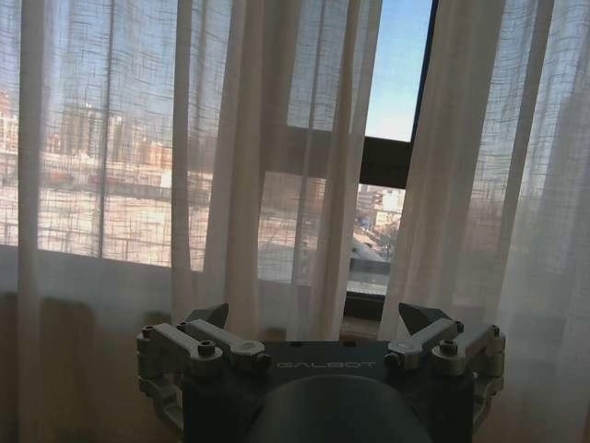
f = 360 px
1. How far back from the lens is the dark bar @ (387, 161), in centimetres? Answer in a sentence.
Along the camera's viewing axis, the dark bar @ (387, 161) is 133.7 cm out.
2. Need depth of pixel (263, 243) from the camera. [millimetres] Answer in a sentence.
Pixel (263, 243) has a depth from the camera of 1304 mm.
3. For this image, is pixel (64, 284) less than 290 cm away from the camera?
Yes
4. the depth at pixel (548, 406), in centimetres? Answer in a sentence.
Pixel (548, 406) is at a depth of 117.7 cm.
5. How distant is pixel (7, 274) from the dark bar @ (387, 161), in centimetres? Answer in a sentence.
A straight line from the dark bar @ (387, 161) to pixel (7, 274) would be 154.3 cm long.
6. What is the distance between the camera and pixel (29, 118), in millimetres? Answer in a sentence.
The z-distance from the camera to pixel (29, 118) is 1350 mm.
